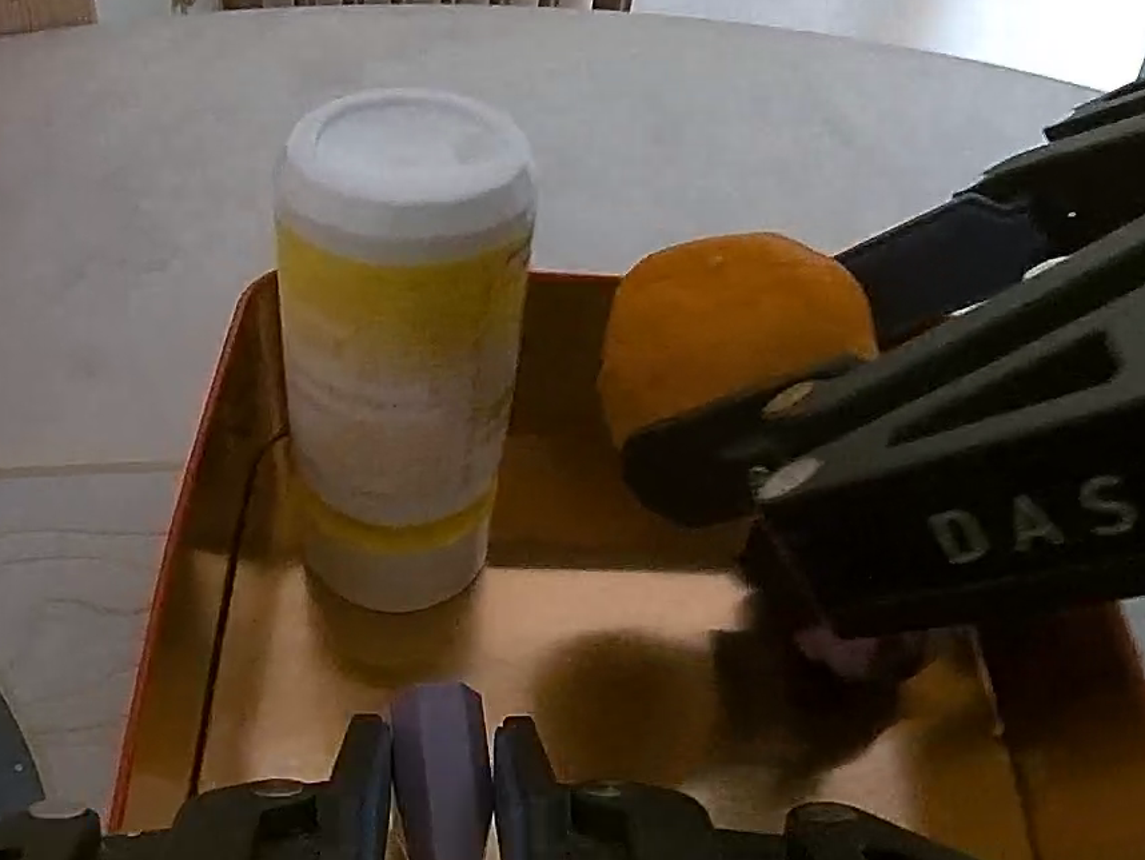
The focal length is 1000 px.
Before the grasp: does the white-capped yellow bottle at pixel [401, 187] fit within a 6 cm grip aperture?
yes
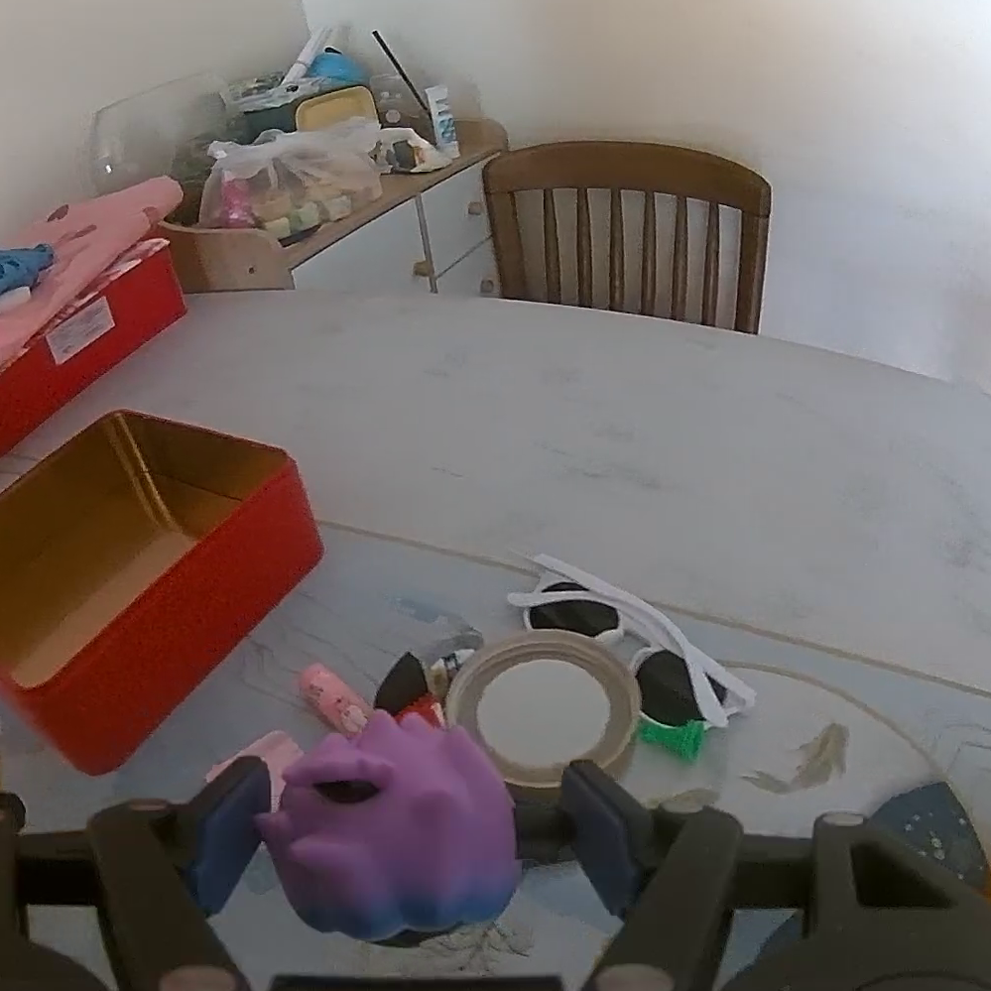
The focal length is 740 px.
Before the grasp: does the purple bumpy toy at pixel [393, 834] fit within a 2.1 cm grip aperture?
no
